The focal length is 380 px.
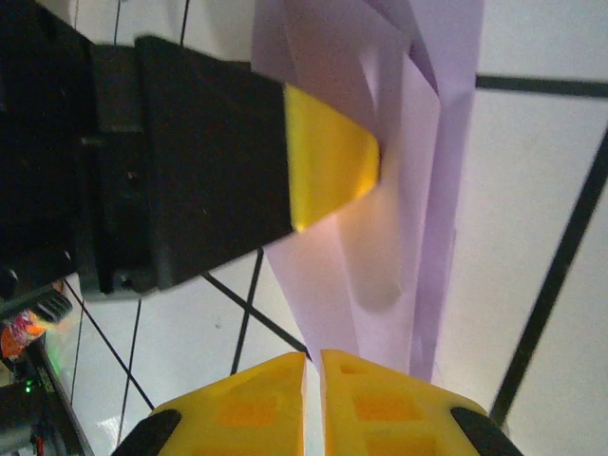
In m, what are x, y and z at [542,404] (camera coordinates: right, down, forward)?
(0.057, 0.041, 0.089)

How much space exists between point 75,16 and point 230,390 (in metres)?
0.388

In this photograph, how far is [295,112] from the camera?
3.45 inches

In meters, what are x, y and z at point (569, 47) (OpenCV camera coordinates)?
(0.061, -0.042, 0.085)

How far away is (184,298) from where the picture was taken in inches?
7.90

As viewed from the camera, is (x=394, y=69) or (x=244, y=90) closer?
(x=244, y=90)

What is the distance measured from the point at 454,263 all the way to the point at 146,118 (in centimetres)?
8.5

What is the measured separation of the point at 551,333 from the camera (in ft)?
0.287

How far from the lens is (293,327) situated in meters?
0.146

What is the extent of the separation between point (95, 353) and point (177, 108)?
0.285 meters

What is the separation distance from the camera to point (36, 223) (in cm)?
7.6

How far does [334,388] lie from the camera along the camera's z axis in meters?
0.071

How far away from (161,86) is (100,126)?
23mm

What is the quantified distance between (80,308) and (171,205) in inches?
11.79

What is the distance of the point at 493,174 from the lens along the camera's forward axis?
3.79 inches

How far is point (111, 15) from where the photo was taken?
0.896ft

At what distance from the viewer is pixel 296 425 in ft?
0.198

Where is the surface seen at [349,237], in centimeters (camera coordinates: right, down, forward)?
(1.5, 0.2, 12.7)

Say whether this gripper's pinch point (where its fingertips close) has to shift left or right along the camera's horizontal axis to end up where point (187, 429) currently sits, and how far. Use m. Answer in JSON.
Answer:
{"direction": "left", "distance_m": 0.020}

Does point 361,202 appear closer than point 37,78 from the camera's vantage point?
No

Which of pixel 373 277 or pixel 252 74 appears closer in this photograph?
pixel 252 74

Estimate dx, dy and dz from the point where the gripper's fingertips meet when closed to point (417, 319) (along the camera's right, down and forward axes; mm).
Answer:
(31, -9, 17)

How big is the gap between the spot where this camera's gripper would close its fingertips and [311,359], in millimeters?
49

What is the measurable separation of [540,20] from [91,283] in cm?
12.6

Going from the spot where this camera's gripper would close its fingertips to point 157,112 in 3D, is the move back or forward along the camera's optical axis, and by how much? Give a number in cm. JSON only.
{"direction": "back", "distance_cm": 1.8}
